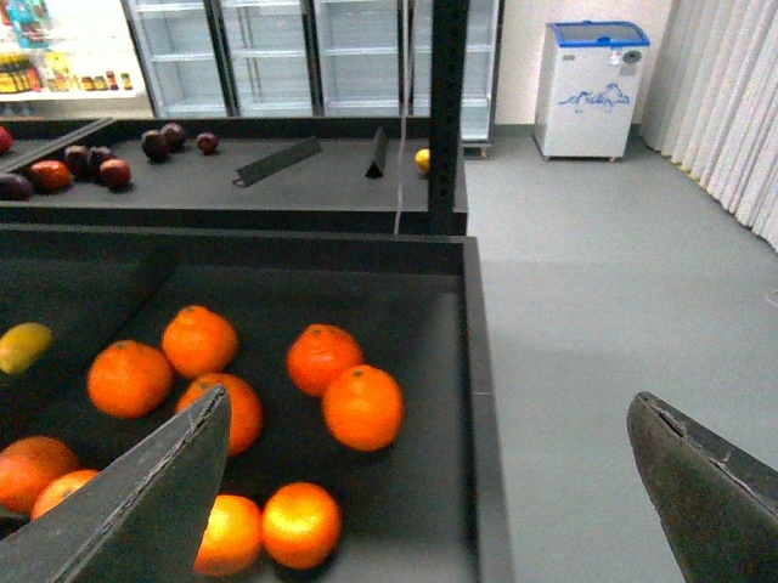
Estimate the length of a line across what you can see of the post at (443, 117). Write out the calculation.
Actual size ≈ 5.1 cm
Opposite edges: (429, 117), (459, 117)
Apparent size = 459 - 429 = 30 px
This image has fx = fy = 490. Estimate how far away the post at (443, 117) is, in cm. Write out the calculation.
Depth = focal length · actual size / apparent size = 490 · 5.1 / 30 = 83.3 cm
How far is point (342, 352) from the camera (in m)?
0.608
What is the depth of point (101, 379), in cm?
58.3
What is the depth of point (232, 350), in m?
0.681
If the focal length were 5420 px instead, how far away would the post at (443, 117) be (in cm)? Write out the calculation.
Depth = focal length · actual size / apparent size = 5420 · 5.1 / 30 = 921.4 cm
